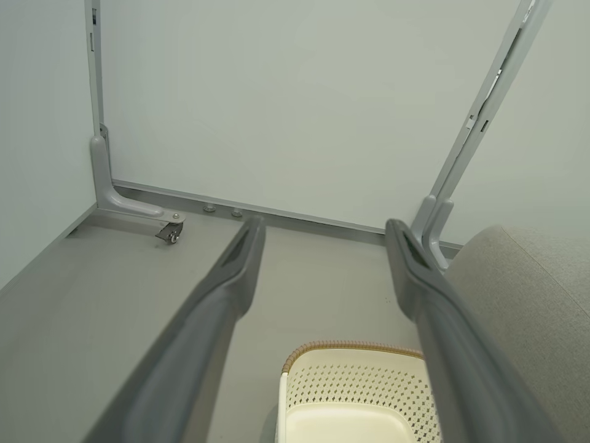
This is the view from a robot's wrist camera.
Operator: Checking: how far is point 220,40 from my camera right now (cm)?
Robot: ~70.4 centimeters
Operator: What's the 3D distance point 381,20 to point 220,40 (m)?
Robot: ~0.383 meters
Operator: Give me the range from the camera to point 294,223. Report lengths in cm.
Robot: ~102.8 centimeters
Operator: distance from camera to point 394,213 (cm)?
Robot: ~96.5 centimeters
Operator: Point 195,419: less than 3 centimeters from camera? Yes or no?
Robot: No
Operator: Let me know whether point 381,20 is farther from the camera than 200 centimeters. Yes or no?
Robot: No
